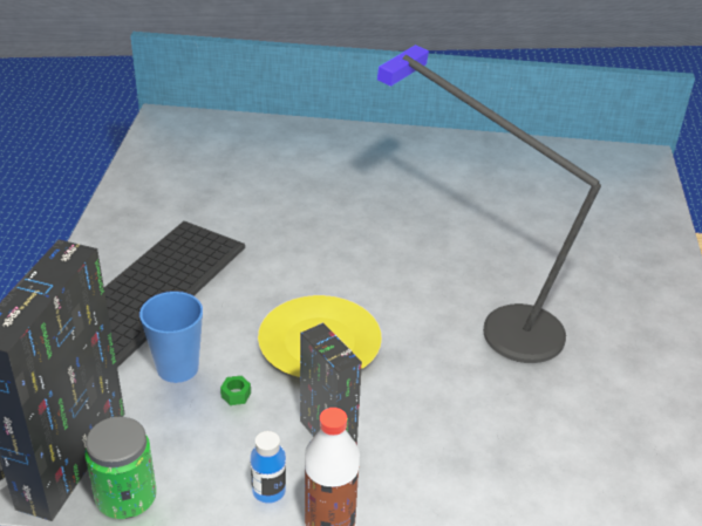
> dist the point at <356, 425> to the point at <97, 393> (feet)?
1.1 feet.
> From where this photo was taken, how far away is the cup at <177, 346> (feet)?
4.4 feet.
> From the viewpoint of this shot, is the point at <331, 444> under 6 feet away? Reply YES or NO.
YES.
